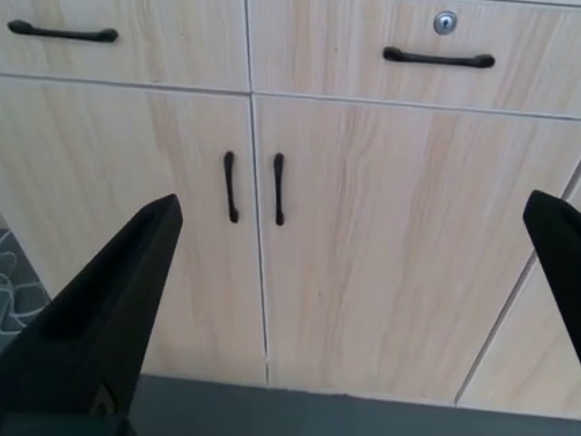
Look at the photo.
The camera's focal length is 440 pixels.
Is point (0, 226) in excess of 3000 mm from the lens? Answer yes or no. No
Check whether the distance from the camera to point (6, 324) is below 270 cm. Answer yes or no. Yes
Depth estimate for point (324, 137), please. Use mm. Approx. 619 mm
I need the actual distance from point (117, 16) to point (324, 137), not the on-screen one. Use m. Approx. 0.289 m
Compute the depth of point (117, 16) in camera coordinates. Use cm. Approx. 54.2 cm
